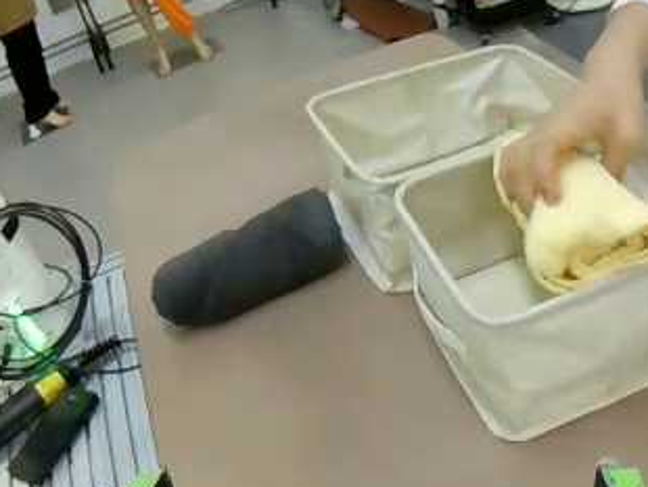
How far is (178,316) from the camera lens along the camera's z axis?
778 mm

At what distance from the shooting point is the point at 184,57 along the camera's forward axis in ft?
12.680

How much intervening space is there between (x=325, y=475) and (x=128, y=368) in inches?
18.52

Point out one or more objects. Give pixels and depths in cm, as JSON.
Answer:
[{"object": "control box", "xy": [55, 437], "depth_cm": 92.1}]

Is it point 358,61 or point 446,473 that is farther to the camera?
point 358,61

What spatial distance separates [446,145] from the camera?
92.9 cm

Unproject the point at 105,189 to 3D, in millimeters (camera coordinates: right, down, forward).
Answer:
(-861, -214, 2904)

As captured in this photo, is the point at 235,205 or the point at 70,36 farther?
the point at 70,36

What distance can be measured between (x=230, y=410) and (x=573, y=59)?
267.3cm

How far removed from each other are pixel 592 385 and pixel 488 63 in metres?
0.473

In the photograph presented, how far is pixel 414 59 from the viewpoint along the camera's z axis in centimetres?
119.1

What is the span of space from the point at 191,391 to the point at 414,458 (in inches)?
9.67

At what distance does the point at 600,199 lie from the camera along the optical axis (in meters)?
0.541

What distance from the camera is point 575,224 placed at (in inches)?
21.08

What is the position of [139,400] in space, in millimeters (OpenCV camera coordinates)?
(-242, 201, 953)

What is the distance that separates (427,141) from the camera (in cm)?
92.2

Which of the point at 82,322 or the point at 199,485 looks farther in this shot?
the point at 82,322

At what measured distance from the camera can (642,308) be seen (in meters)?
0.531
